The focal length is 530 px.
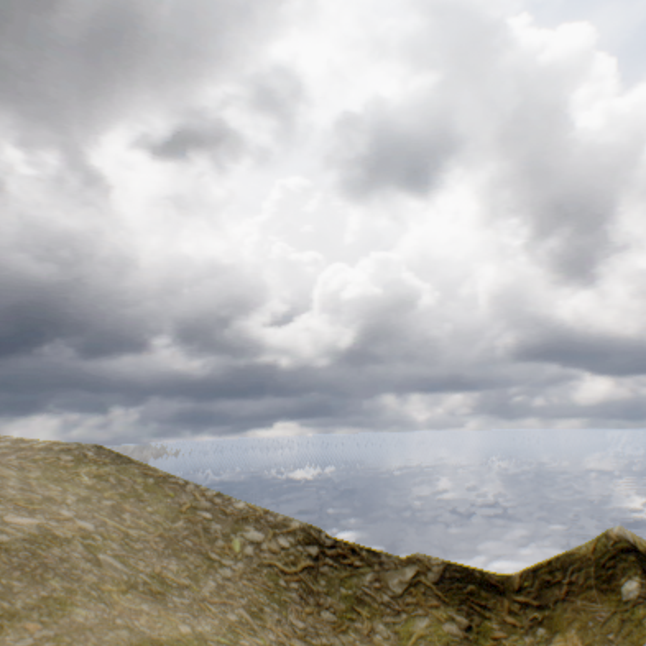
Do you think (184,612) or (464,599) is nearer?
(184,612)

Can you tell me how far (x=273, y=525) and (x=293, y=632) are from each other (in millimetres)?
7613

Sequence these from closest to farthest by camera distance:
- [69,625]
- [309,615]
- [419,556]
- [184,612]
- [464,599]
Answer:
[69,625] → [184,612] → [309,615] → [464,599] → [419,556]

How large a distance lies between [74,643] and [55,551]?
6.08 metres

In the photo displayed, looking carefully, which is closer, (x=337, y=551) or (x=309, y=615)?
(x=309, y=615)

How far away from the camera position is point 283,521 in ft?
106

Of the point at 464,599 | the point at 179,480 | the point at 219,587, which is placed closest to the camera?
the point at 219,587

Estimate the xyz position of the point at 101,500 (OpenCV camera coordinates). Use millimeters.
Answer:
(-11551, 8938, 27820)

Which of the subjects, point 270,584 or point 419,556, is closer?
point 270,584

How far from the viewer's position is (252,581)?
26769mm

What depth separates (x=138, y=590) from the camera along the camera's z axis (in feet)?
66.2

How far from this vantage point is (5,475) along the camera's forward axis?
83.9 feet

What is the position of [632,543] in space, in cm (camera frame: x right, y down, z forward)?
(1480, 1042, 2885)

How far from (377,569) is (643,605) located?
39.0 feet

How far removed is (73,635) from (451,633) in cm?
1834

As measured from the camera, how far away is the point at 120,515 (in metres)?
26.8

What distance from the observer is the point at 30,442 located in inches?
1406

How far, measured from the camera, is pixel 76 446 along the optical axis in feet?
115

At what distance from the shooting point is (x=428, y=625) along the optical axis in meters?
27.2

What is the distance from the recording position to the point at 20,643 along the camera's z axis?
1349 cm

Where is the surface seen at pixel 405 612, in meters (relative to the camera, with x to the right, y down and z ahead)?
(3.70, 13.63, 28.13)

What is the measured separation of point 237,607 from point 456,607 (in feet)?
36.2

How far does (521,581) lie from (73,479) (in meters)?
24.2
